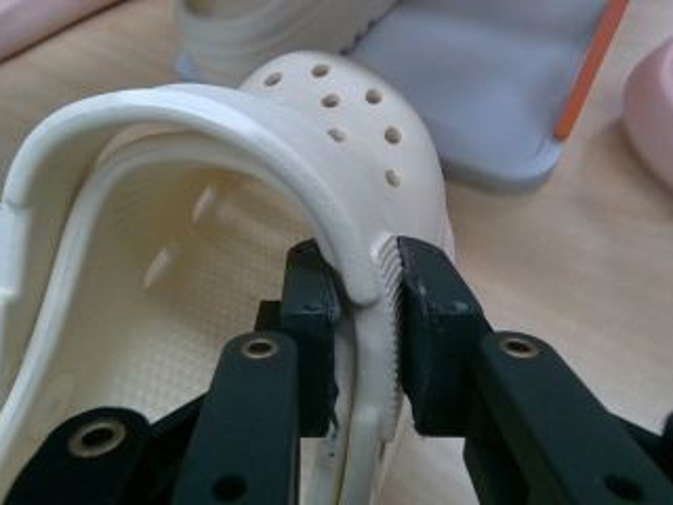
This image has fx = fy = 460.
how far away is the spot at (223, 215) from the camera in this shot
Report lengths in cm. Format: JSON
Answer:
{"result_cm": 17.6}
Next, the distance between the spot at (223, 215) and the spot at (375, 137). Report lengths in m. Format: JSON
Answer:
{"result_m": 0.070}
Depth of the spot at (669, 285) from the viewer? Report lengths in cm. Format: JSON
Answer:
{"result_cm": 19.2}
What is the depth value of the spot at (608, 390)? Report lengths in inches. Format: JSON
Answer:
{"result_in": 6.9}
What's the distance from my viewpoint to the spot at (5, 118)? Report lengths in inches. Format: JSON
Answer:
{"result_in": 12.2}
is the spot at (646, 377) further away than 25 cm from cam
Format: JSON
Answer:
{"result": false}
